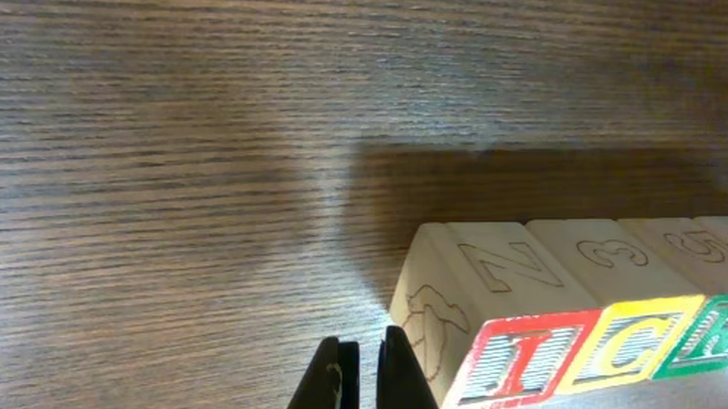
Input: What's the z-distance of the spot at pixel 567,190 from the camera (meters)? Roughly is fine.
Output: 0.12 metres
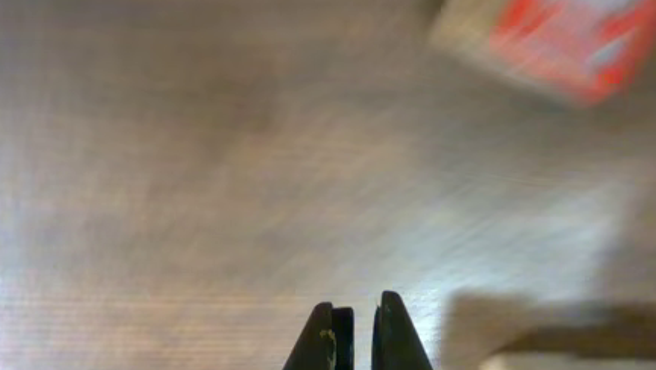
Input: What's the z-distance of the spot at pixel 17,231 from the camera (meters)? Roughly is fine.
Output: 0.12 metres
